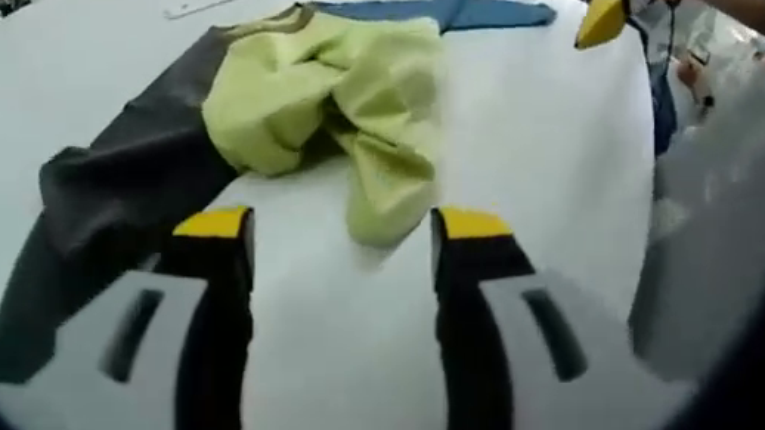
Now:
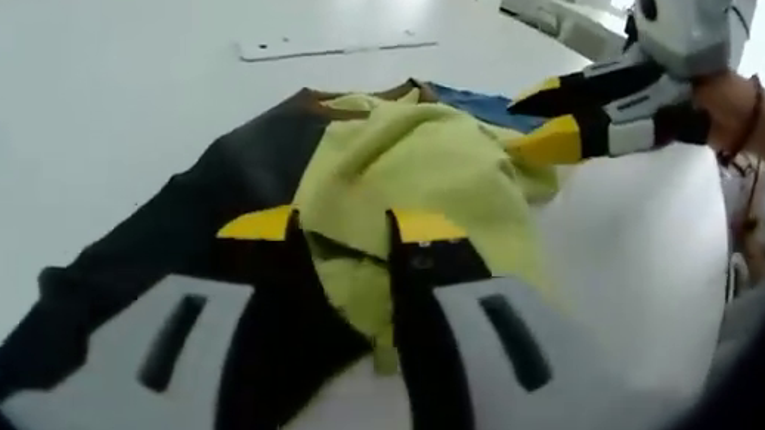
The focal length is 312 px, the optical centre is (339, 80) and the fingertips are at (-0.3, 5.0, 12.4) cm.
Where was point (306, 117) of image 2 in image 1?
[215, 44]
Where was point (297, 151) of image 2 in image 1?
[210, 66]
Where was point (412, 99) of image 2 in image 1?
[296, 15]
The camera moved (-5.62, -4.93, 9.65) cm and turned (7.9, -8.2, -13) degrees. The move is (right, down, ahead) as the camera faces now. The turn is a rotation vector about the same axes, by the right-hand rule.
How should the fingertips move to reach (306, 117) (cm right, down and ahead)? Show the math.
In image 1: (215, 44)
Lens distortion: too large to triangulate
Depth by eye ≈ 24.9 cm
Right of the camera = (x − centre x) × depth / focal length = (306 − 339) × 24.9 / 312 = -2.6 cm
Down from the camera = (y − centre y) × depth / focal length = (117 − 80) × 24.9 / 312 = 3.0 cm
From the fingertips = (right, down, depth) − fingertips = (-2.6, 3.0, 24.9) − (-0.3, 5.0, 12.4) = (-2.3, -2.0, 12.5) cm
Would the fingertips close on that exact spot? no
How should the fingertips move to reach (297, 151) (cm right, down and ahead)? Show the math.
In image 1: (210, 66)
Lens distortion: too large to triangulate
Depth by eye ≈ 21.6 cm
Right of the camera = (x − centre x) × depth / focal length = (297 − 339) × 21.6 / 312 = -2.9 cm
Down from the camera = (y − centre y) × depth / focal length = (151 − 80) × 21.6 / 312 = 4.9 cm
From the fingertips = (right, down, depth) − fingertips = (-2.9, 4.9, 21.6) − (-0.3, 5.0, 12.4) = (-2.6, -0.1, 9.2) cm
Would the fingertips close on that exact spot? no
